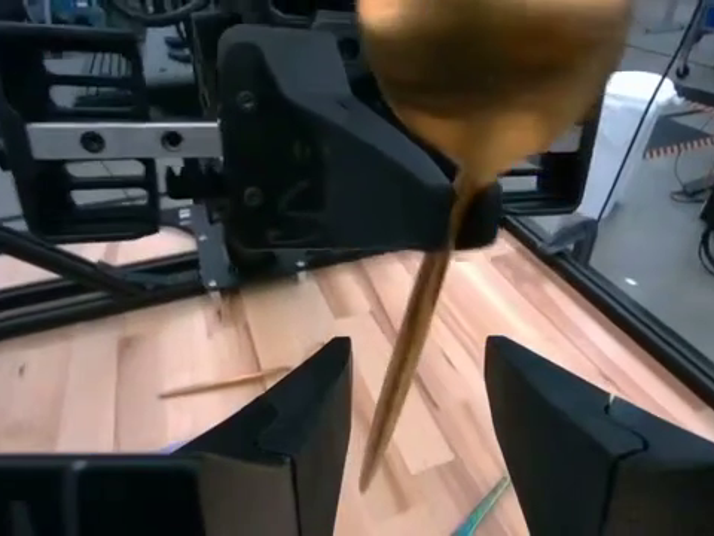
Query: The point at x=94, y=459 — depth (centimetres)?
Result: Estimated at 3.6 centimetres.
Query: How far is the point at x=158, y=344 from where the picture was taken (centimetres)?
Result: 52.7 centimetres, roughly.
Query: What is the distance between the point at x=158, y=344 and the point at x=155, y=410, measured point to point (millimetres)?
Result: 90 millimetres
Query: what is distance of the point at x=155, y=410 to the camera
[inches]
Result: Roughly 18.0 inches.
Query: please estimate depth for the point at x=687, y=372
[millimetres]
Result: Maybe 462 millimetres.
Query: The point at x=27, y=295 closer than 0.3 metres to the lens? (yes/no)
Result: no
